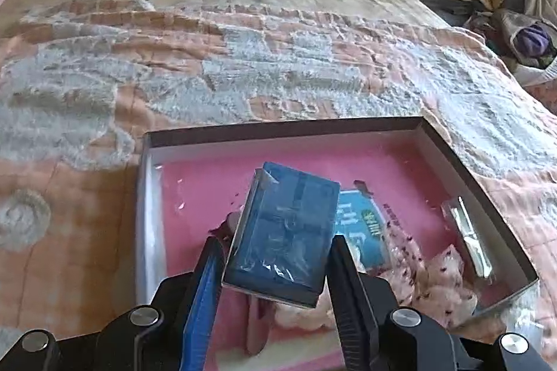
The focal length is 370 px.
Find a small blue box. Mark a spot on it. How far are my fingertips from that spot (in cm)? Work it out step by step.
Where the fingertips would meet: pixel (271, 255), depth ≈ 13.1 cm
Small blue box: pixel (285, 228), depth ≈ 11.8 cm
Ahead = object depth - fingertip depth = 11.8 - 13.1 = -1.3 cm
Right of the fingertips ≈ 0.4 cm
Down from the fingertips ≈ -1.3 cm
Total distance = √(ahead² + right² + down²) = √((-1.3)² + 0.4² + (-1.3)²) = 1.9 cm
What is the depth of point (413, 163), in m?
0.384
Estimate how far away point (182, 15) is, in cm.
56.9
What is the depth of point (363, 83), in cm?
49.2
